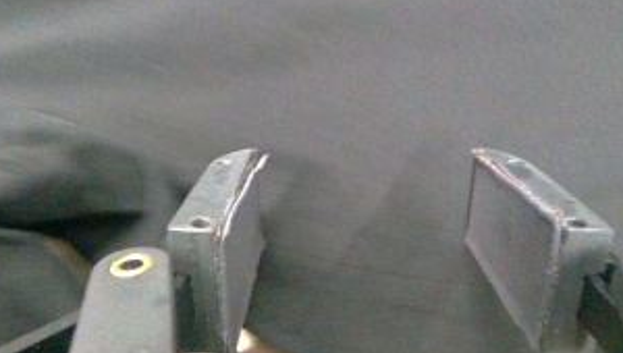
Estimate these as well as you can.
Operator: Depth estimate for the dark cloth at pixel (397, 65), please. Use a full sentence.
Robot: The scene depth at the dark cloth at pixel (397, 65) is 167 mm.
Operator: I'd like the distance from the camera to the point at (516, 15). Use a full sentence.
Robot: The point at (516, 15) is at a depth of 179 mm.
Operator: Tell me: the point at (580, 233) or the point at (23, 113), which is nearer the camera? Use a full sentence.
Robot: In the depth comparison of the point at (580, 233) and the point at (23, 113), the closer one is the point at (580, 233).
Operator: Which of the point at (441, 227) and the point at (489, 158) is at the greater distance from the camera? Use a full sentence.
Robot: Of the pair the point at (441, 227) and the point at (489, 158), the one farther out is the point at (441, 227).
